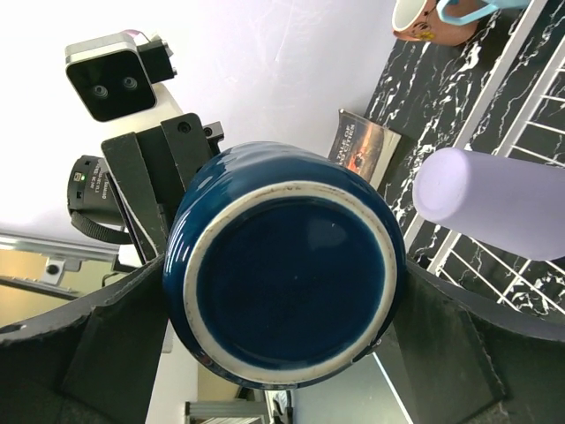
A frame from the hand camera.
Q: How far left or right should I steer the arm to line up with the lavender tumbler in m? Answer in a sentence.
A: I need to move sideways to line up with the lavender tumbler, and the move is 0.166 metres right.
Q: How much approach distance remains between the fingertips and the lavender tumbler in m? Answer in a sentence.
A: In the pointing direction, the distance still to close between the jaws and the lavender tumbler is 0.091 metres.
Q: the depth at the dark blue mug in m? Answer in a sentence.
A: The depth at the dark blue mug is 0.104 metres.
